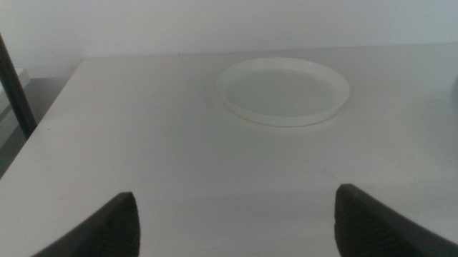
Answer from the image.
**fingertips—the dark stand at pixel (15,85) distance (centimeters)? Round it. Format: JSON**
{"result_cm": 37}

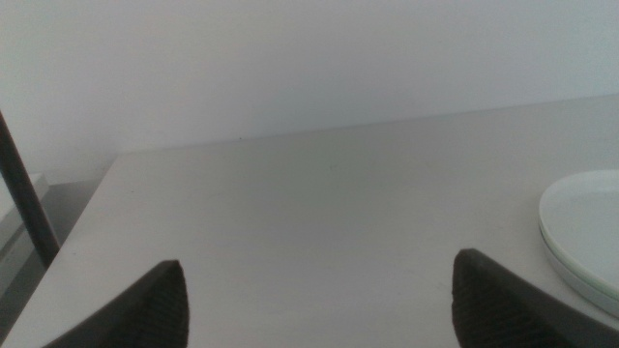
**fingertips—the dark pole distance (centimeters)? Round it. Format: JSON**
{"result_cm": 38}

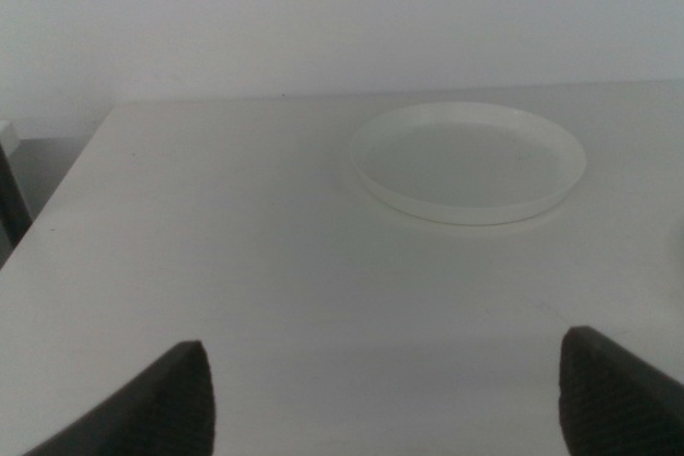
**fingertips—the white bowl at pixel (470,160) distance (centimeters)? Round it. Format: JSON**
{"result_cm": 38}

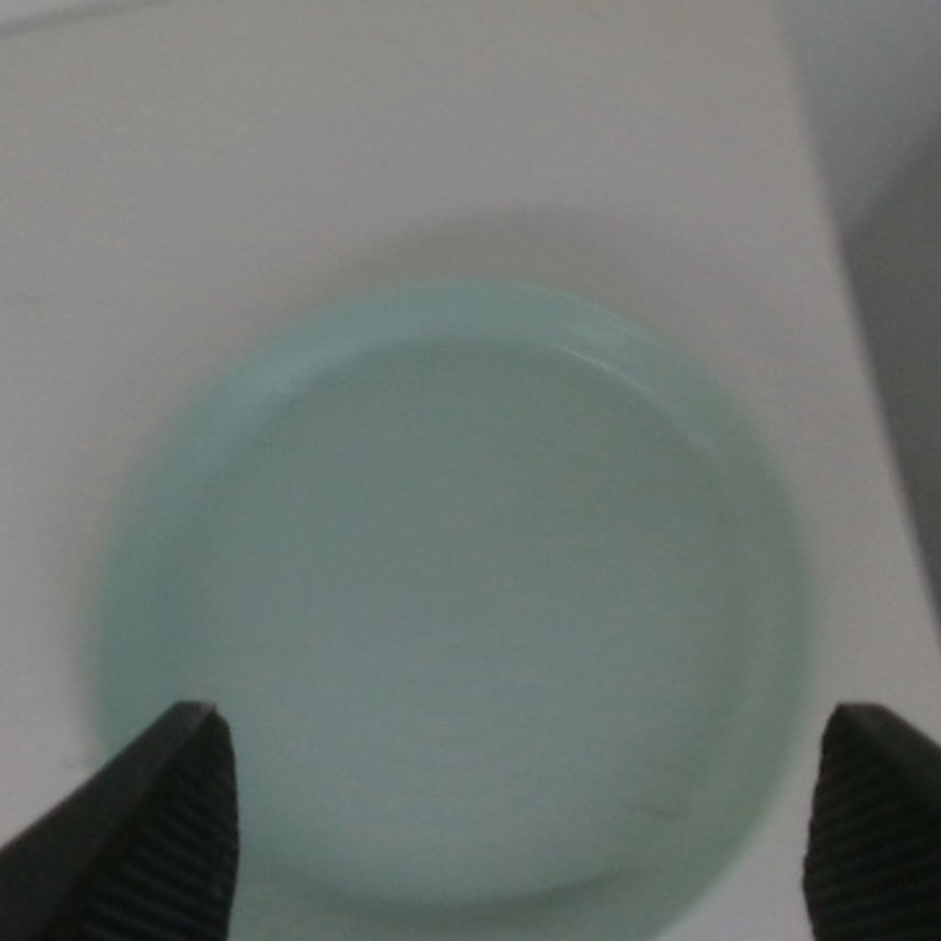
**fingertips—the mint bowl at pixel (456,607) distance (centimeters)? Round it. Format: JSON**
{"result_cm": 20}

